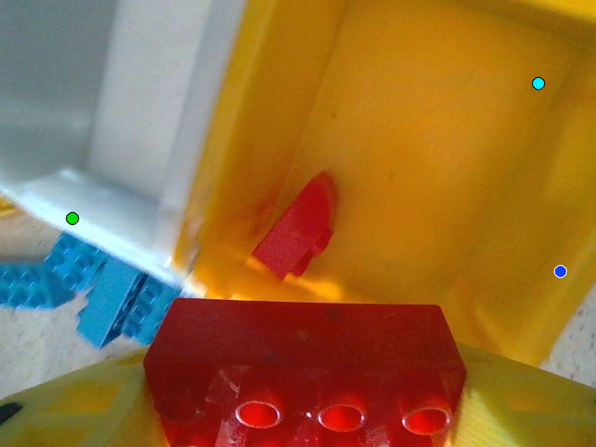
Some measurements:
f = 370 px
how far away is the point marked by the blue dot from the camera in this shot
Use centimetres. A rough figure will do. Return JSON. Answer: {"estimate_cm": 11}
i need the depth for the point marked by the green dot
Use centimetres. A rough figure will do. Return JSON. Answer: {"estimate_cm": 18}
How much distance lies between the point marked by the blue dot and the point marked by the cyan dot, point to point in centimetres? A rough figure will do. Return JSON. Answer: {"estimate_cm": 9}
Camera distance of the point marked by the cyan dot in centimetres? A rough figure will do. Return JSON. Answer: {"estimate_cm": 15}
